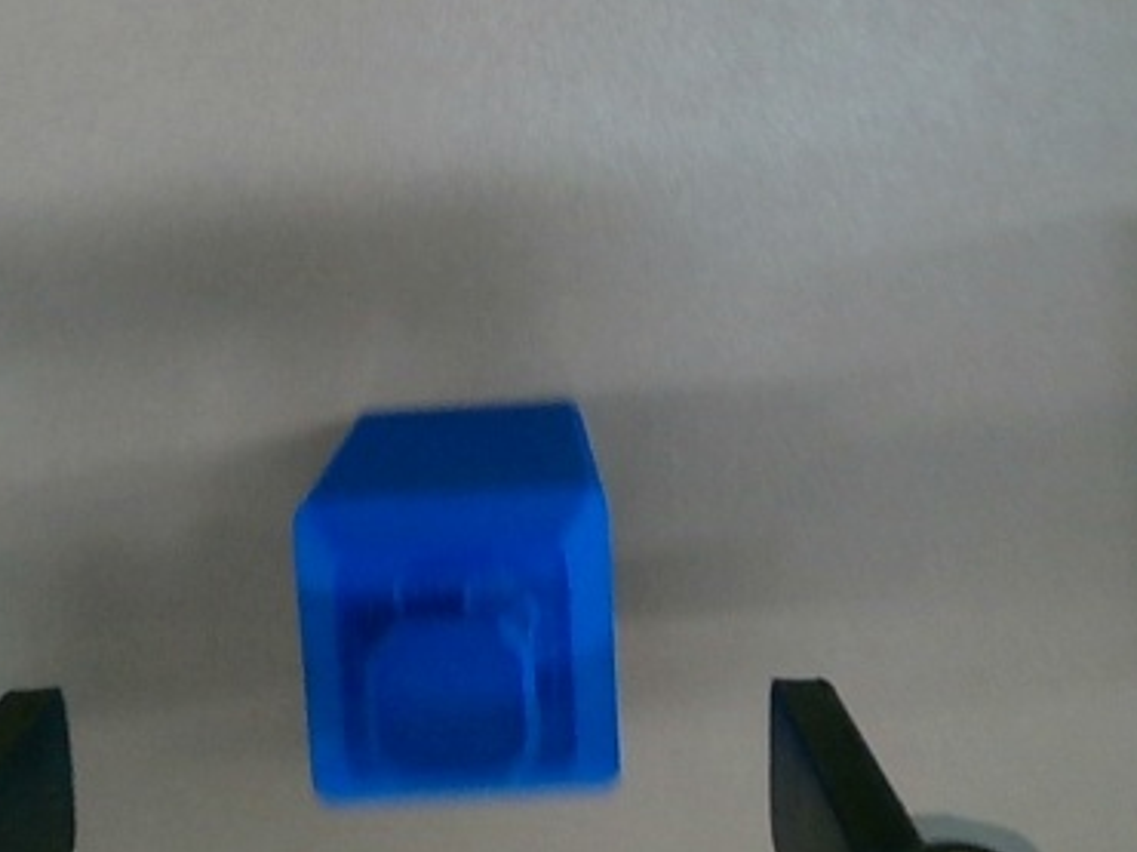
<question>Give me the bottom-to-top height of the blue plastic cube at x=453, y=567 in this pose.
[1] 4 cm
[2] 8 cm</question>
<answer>[2]</answer>
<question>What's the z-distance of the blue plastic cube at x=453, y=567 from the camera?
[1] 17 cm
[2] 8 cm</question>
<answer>[1]</answer>
